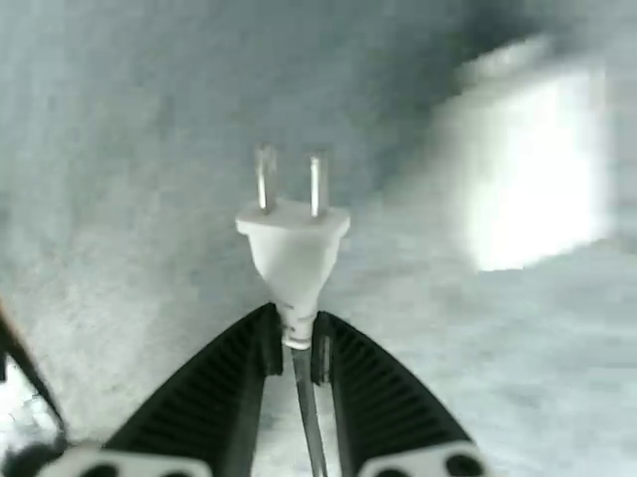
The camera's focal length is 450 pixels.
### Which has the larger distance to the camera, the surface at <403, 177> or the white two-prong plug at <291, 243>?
The surface at <403, 177>

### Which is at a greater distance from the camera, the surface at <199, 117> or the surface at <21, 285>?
The surface at <21, 285>

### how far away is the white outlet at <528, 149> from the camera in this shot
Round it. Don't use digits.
Thirteen centimetres

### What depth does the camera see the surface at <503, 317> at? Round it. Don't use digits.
Fifteen centimetres

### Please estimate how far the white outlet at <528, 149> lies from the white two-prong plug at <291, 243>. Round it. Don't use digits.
Seven centimetres

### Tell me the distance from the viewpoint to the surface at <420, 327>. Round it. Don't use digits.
Fifteen centimetres

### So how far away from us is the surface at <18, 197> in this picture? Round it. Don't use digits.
Thirteen centimetres

